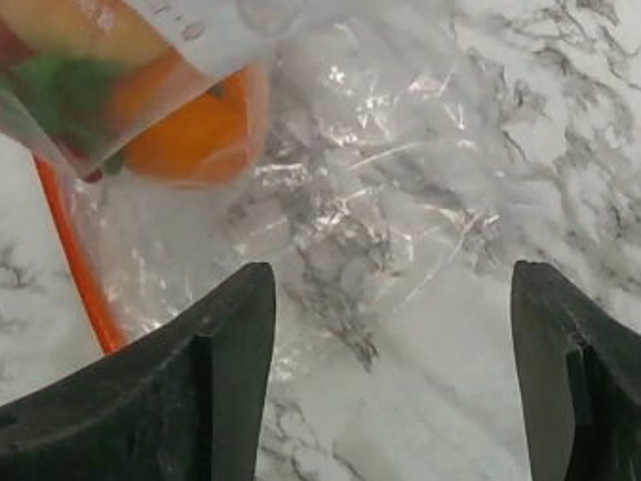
Query: Which is at a greater distance from the camera, the surface at (290, 470) or the surface at (522, 80)?
A) the surface at (290, 470)
B) the surface at (522, 80)
Result: B
Query: Which is at a greater distance from the camera, the surface at (38, 253) or the surface at (388, 365)?
A) the surface at (388, 365)
B) the surface at (38, 253)
Result: B
Query: From this vantage point, how far off is the surface at (295, 210)?
A) 46.1 cm
B) 32.3 cm
C) 65.9 cm
Result: A
Query: How far does the surface at (522, 82) lie from the point of view of this shot?
A) 82.8 cm
B) 46.4 cm
C) 26.0 cm
Result: B
Query: Would you say the surface at (172, 288) sits under 95 cm away from the camera?
A) Yes
B) No
Result: A
Query: I'd like to know the distance between the surface at (38, 253) and the surface at (522, 82).
A) 20.5 cm
B) 31.9 cm
C) 76.8 cm
D) 49.5 cm
Result: B
Query: Quick check: how far is the surface at (290, 470) from the surface at (172, 288)?
A) 12.8 cm
B) 7.5 cm
C) 22.0 cm
D) 4.3 cm
Result: A
